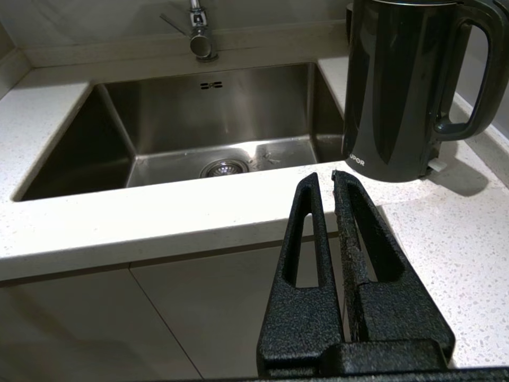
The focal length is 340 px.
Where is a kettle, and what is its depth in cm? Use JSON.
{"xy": [410, 36], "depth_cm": 34.8}
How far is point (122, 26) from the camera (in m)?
0.79
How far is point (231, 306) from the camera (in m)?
0.57
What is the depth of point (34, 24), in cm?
75.2
